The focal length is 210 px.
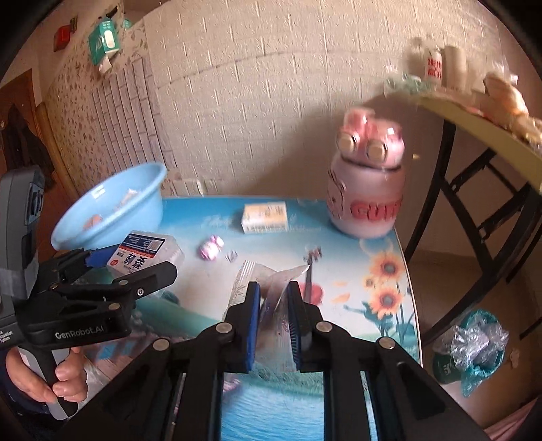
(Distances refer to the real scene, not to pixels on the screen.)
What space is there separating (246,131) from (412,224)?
2.493ft

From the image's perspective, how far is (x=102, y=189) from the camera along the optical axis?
0.34 m

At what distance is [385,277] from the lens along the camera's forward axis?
0.21 metres

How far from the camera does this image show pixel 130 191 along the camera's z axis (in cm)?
35.2

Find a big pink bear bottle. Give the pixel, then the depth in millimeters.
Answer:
(367,183), 210 millimeters

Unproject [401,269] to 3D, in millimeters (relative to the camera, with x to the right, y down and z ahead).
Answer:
(161, 45, 218)

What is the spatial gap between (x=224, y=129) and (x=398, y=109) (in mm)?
622

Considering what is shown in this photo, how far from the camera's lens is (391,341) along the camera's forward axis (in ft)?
0.21

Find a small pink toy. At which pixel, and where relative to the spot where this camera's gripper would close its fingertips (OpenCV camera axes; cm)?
(212, 247), offset (-7.8, -1.8, 13.0)

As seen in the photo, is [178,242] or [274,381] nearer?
[274,381]

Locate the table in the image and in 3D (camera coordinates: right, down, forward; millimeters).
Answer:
(379,281), at (123, 56, 211)

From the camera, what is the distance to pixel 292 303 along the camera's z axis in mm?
99

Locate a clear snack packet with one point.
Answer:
[267,288]

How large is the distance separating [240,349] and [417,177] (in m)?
0.79

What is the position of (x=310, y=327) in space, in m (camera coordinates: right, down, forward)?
(0.017, 0.040, 0.081)

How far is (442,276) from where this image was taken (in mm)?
747

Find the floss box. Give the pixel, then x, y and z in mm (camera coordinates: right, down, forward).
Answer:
(142, 253), at (-110, 17, 151)

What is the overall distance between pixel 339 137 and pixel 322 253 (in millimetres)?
141

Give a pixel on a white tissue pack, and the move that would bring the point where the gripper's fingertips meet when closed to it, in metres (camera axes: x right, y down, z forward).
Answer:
(266, 217), offset (-0.008, -0.058, 0.157)

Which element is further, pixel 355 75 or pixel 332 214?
pixel 355 75

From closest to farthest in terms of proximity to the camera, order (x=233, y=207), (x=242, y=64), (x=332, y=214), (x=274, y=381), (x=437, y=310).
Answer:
(x=274, y=381)
(x=332, y=214)
(x=233, y=207)
(x=242, y=64)
(x=437, y=310)

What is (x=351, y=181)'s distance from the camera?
0.22m

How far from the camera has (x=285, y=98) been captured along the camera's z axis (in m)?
0.57
